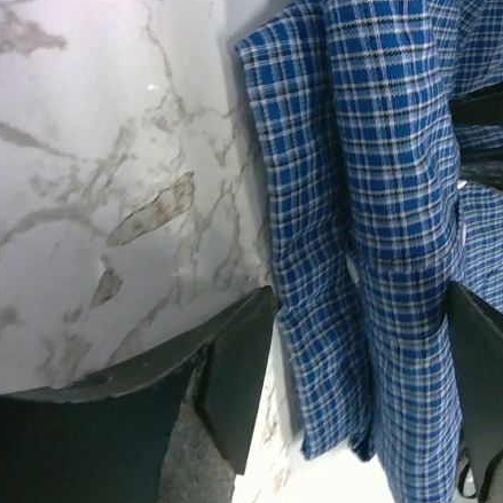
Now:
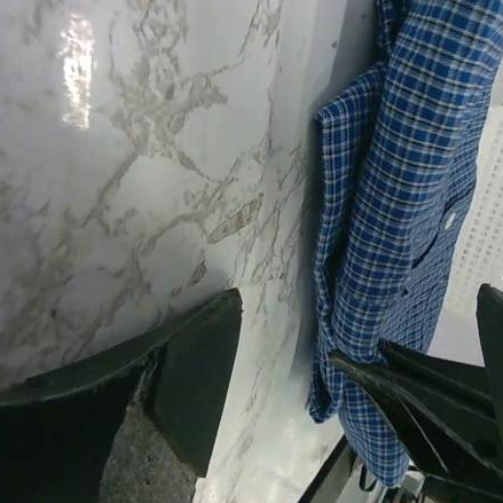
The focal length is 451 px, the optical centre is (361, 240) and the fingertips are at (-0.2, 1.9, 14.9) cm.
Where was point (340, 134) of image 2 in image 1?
[274, 70]
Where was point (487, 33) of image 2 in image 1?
out of view
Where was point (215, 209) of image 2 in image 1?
[107, 199]
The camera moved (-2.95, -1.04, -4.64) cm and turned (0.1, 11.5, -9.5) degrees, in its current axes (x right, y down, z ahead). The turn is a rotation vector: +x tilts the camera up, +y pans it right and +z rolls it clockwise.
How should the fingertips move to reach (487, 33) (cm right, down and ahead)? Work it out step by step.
In image 1: out of view, so can't triangulate
Estimated depth ≈ 14.7 cm
Right of the camera = (x - centre x) * depth / focal length = (487 - 361) * 14.7 / 451 = 4.1 cm
Down from the camera = (y - centre y) * depth / focal length = (33 - 240) * 14.7 / 451 = -6.7 cm
Offset = (right, down, depth) - fingertips = (4.1, -6.7, 14.7) - (-0.2, 1.9, 14.9) = (4.3, -8.6, -0.2) cm
Would closing now pinch that exact spot? no
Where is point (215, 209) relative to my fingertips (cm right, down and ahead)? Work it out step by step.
In image 1: (107, 199)
Lens distortion: small
Corrected for the turn = (107, 199) rotated by (-0.1, -11.5, 9.5) degrees = (-16, 138)
Parallax in x = -16 - 215 = -231 px
Pixels from centre = -16 - 361 = -377 px
Depth = (focal length * move right - pixels from centre * move ahead) / parallax = (451 * (-2.95) - (-377) * (-4.64)) / (-231) = (-1330.45 - 1749.28) / (-231) = -3079.73 / (-231) = 13.3 cm
Right of the camera = (x - centre x) * depth / focal length = (215 - 361) * 13.3 / 451 = -4.3 cm
Down from the camera = (y - centre y) * depth / focal length = (209 - 240) * 13.3 / 451 = -0.9 cm
Offset = (right, down, depth) - fingertips = (-4.3, -0.9, 13.3) - (-0.2, 1.9, 14.9) = (-4.1, -2.8, -1.6) cm
Would closing now pinch that exact spot? no
